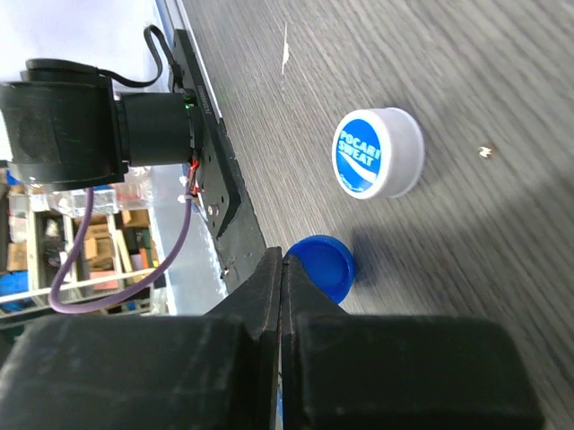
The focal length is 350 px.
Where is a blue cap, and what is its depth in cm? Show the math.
Pixel: (327, 260)
Edges: (304, 239), (351, 286)
Apparent size = sqrt((351 - 304)**2 + (286 - 239)**2) = 66 px
Actual size ~ 2.7 cm
Depth = focal length * actual size / apparent size = 350 * 2.7 / 66 = 14.3 cm
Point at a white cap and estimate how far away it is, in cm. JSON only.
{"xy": [378, 156], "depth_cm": 10.7}
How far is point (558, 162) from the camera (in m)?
0.08
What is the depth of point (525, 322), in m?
0.09
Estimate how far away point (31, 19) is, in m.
0.47
